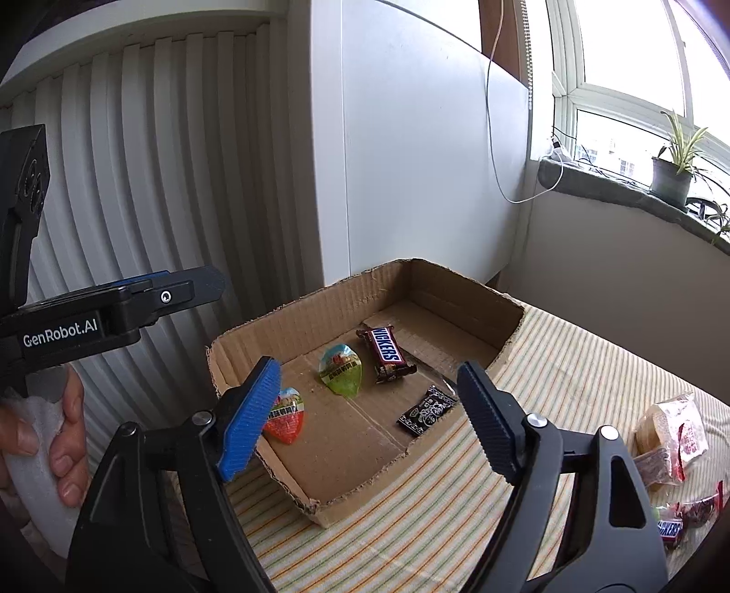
The additional distance from the camera to the shallow brown cardboard tray at (461, 292), beyond the glossy wrapper at (387, 355), is 0.047 metres.
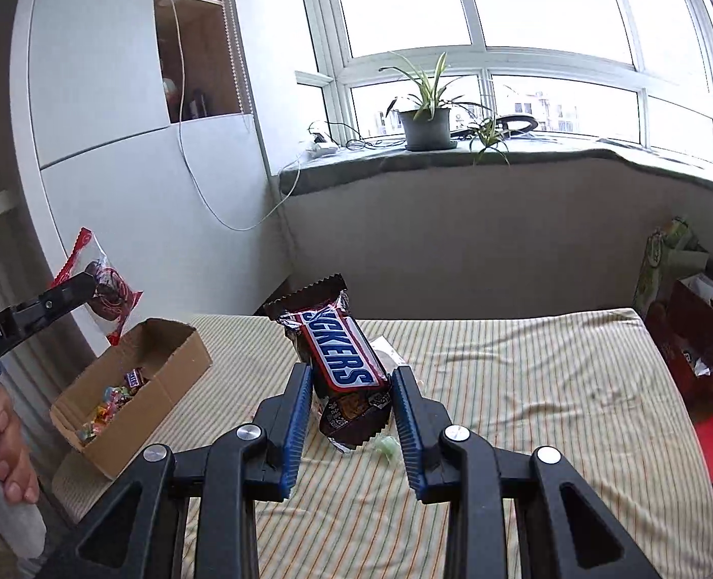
The additional distance from the camera to the surface at (158, 352), beyond the surface at (319, 557), is 0.285 metres.
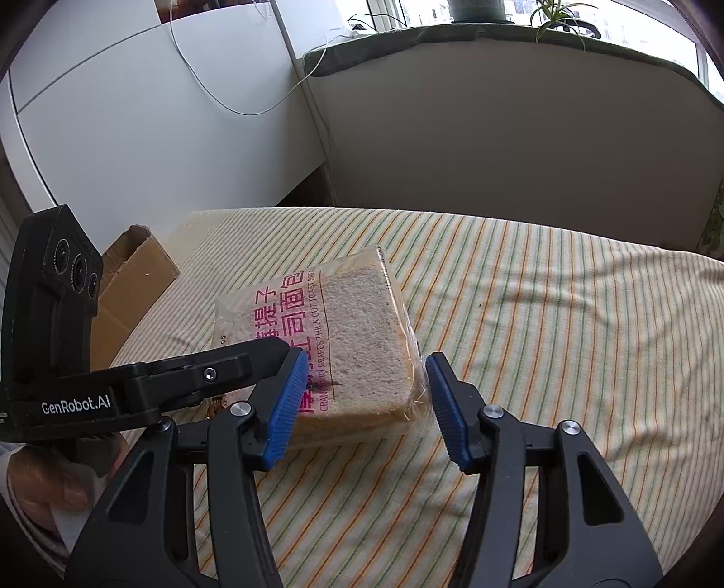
The additional distance from the camera to the grey padded headboard at (520, 149), beyond the surface at (550, 399), is 0.350 metres.
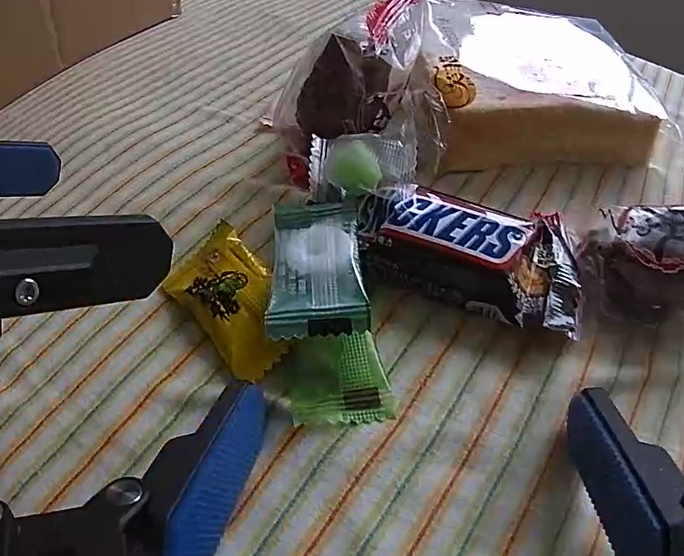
The additional distance from the camera to the bagged cake slice at (542, 100), beyond the green wrapper at (347, 382), is 0.044 metres.
